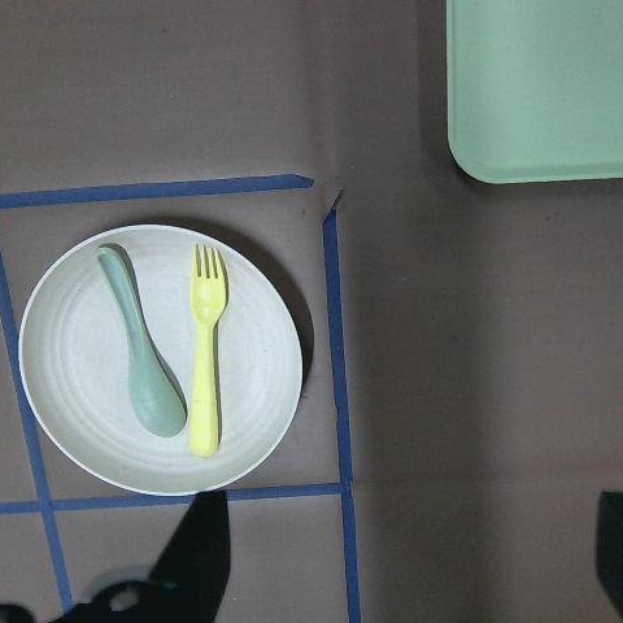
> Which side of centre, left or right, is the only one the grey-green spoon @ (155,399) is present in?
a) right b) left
b
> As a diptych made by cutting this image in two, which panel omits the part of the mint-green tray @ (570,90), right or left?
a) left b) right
a
